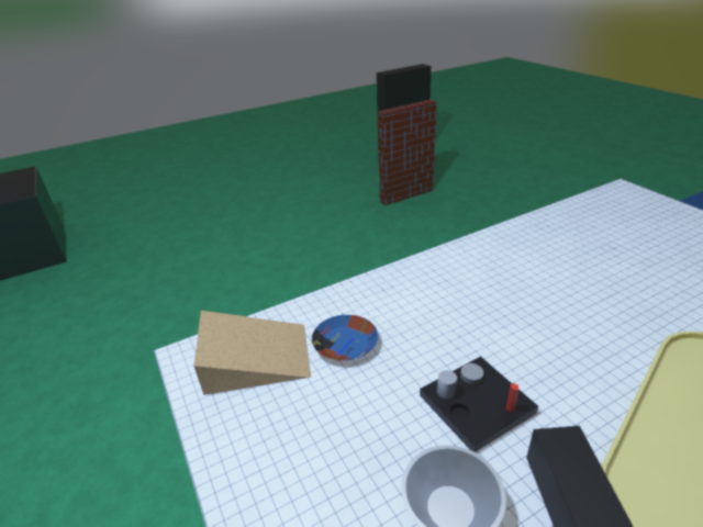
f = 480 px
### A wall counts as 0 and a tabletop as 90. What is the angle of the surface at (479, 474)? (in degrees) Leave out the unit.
34

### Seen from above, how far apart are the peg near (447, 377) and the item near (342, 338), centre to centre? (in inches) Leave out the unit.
5.9

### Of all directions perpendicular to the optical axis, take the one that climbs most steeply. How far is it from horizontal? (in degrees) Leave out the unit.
56

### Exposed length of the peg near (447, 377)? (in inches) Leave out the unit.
0.9

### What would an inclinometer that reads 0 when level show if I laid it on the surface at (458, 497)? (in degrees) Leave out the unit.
0

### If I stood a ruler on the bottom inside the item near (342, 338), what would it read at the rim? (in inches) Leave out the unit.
0.4

